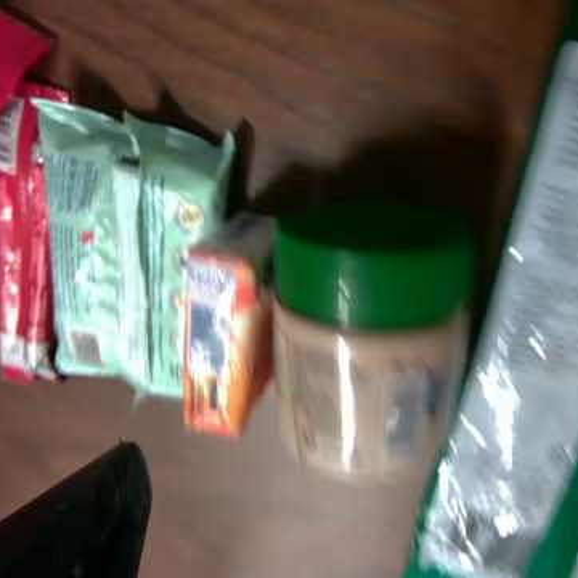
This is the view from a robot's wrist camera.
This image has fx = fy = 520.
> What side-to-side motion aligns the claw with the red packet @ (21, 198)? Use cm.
It's 14.8cm left.
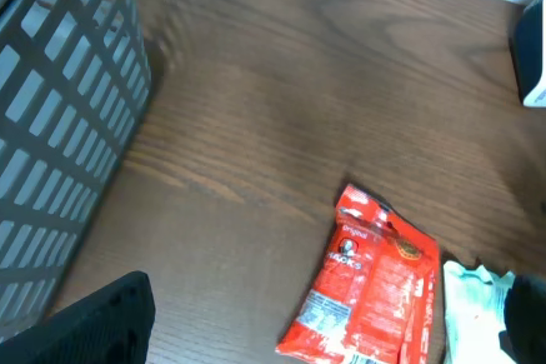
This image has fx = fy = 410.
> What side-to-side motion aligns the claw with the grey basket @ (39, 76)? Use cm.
It's 14.8cm left.
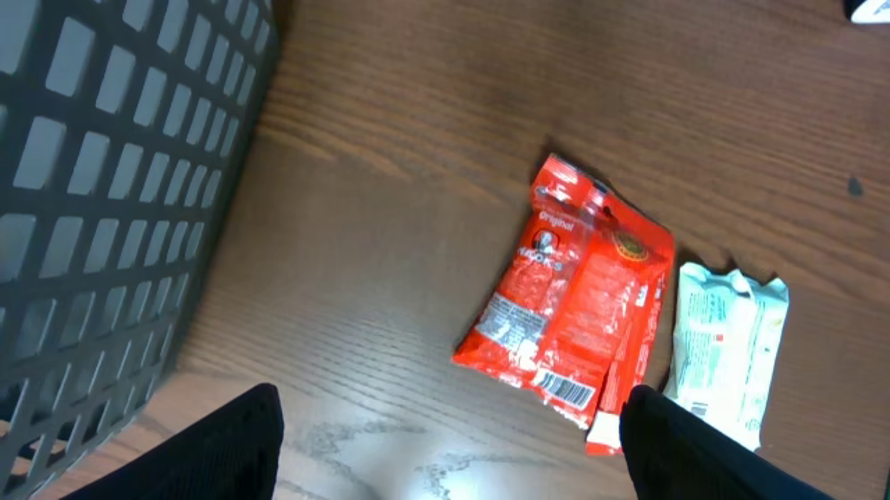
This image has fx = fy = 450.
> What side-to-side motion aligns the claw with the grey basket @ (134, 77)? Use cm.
It's 13.3cm left.
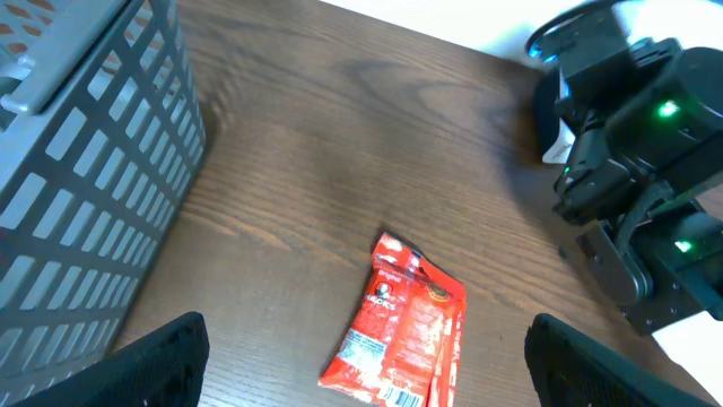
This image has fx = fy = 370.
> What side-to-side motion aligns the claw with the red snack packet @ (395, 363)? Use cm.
It's 3.2cm right.
